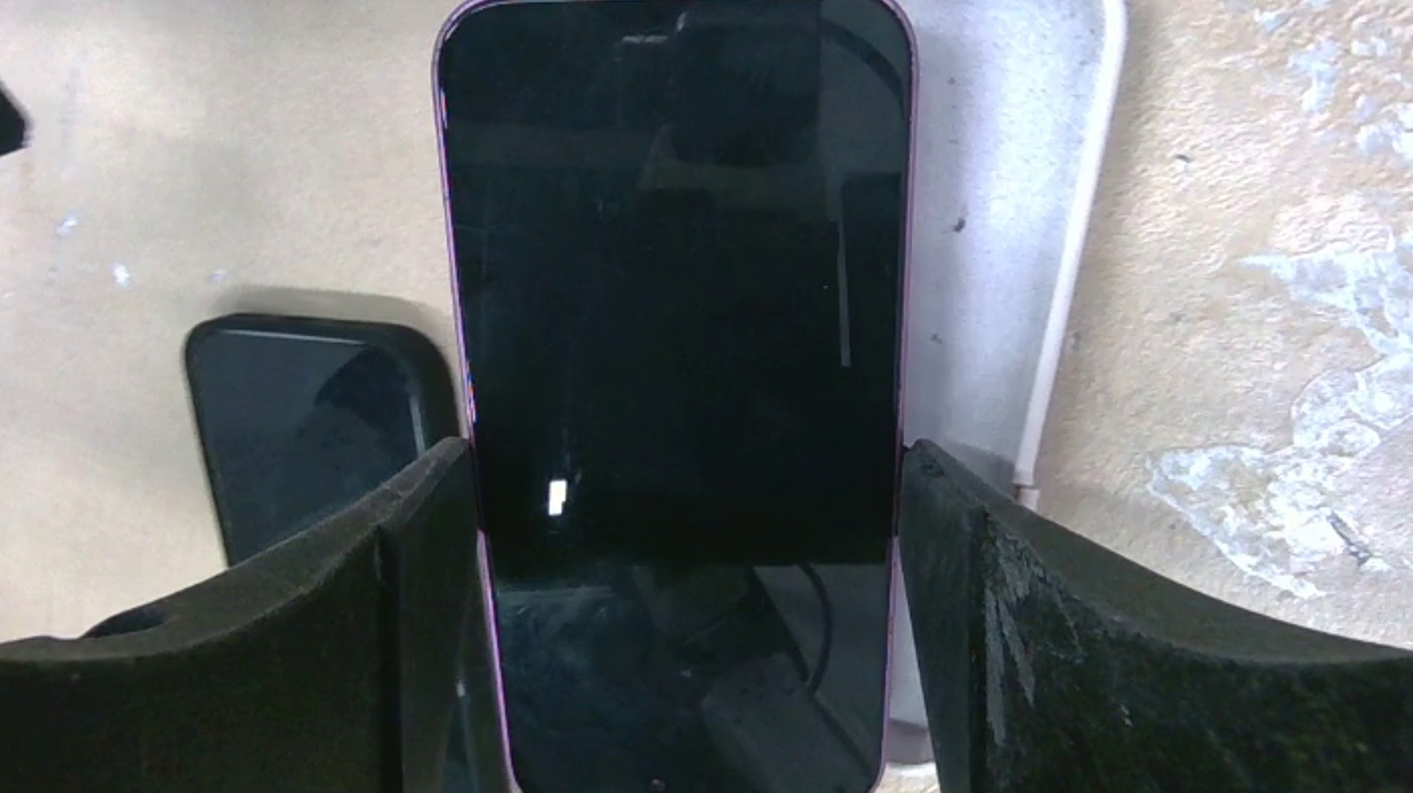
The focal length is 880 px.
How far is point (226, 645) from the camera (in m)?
0.067
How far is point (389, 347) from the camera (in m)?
0.191
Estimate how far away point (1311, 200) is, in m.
0.127
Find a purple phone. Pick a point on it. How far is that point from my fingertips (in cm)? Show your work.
Where the fingertips would meet: at (691, 458), depth ~ 15.0 cm
Purple phone: at (675, 121), depth ~ 12.8 cm
Forward = object depth - fingertip depth = 12.8 - 15.0 = -2.2 cm
Right of the fingertips ~ -0.2 cm
Down from the fingertips ~ -5.1 cm
Total distance = sqrt(forward**2 + right**2 + down**2) = sqrt((-2.2)**2 + (-0.2)**2 + (-5.1)**2) = 5.6 cm
